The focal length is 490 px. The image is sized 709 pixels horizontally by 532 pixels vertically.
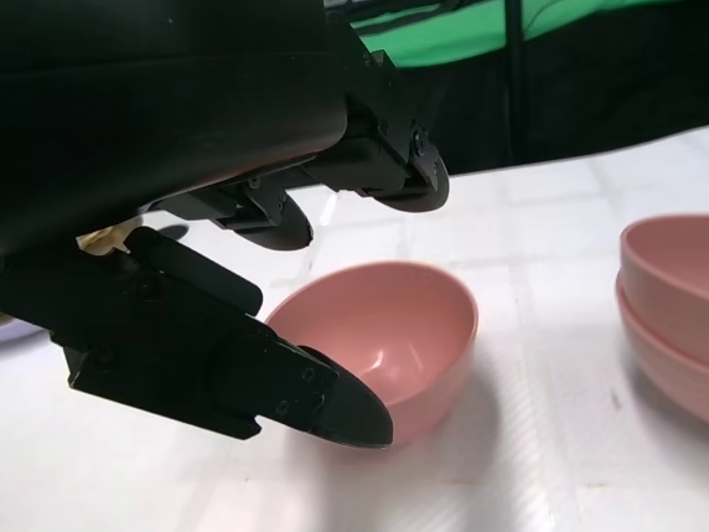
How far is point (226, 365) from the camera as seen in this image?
99mm

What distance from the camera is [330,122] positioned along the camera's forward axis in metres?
0.088

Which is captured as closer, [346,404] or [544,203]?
[346,404]

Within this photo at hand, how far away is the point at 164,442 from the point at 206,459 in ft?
0.120

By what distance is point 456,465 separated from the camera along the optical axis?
0.778 feet

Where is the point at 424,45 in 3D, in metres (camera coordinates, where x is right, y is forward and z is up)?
(0.099, 0.691, 0.312)

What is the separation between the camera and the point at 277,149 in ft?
0.262

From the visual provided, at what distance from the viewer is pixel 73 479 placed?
287mm

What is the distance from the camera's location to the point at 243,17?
0.072m

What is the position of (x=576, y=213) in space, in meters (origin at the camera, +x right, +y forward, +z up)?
(0.184, 0.404, 0.043)

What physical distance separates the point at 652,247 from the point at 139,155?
0.255 metres

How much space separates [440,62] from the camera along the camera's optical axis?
2.256ft

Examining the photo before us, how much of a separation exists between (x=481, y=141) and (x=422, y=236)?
1.179 ft

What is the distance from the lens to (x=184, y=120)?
0.066 m

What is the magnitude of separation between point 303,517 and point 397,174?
0.179m

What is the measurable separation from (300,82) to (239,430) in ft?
0.229

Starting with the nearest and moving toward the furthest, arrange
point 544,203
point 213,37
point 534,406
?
point 213,37 → point 534,406 → point 544,203

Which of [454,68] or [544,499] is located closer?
[544,499]

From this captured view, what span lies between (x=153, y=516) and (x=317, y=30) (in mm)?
258

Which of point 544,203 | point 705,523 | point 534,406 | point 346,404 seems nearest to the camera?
point 346,404

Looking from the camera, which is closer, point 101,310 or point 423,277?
point 101,310

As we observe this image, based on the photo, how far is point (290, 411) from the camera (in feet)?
0.358

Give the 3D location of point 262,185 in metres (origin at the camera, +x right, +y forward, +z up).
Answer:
(-0.027, 0.143, 0.023)
